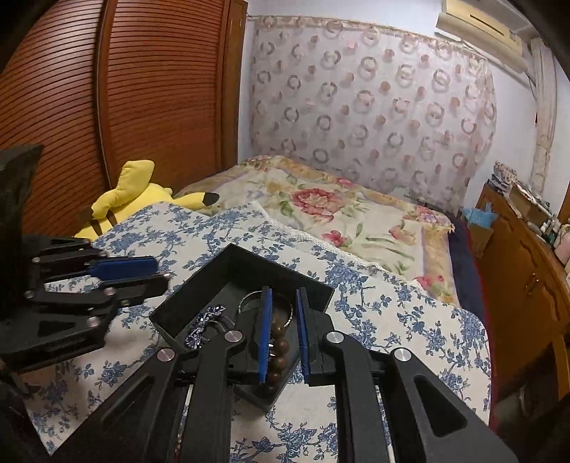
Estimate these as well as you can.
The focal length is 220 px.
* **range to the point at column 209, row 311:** 9 inches.
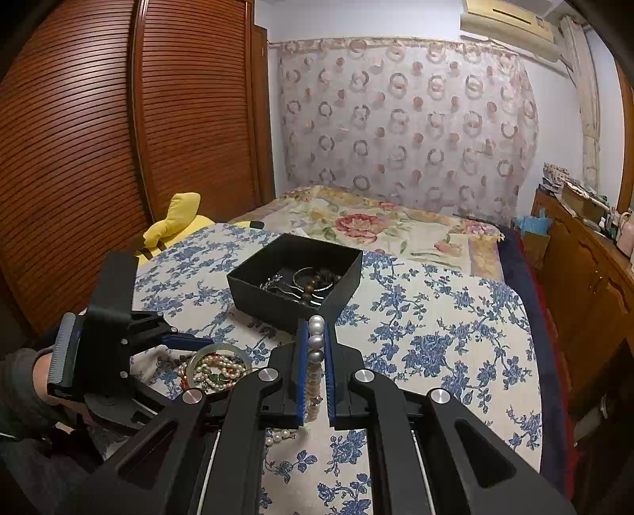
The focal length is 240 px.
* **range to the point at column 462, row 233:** 43 inches.
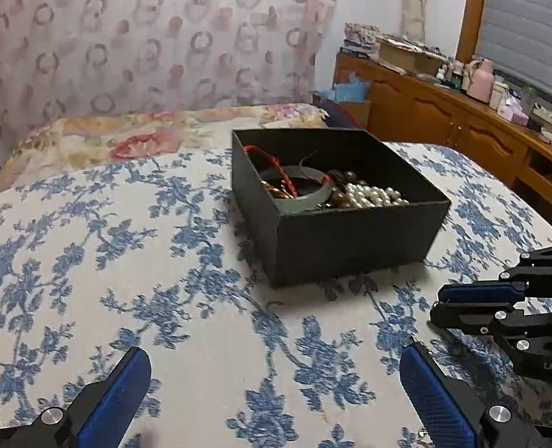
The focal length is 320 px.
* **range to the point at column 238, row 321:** 7 inches.
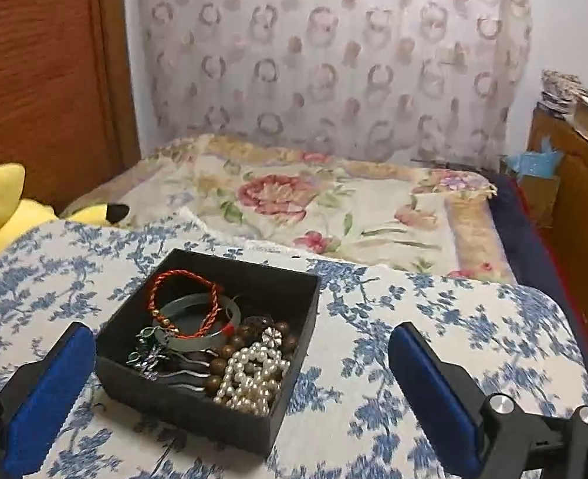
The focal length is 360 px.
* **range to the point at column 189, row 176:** 47 inches.
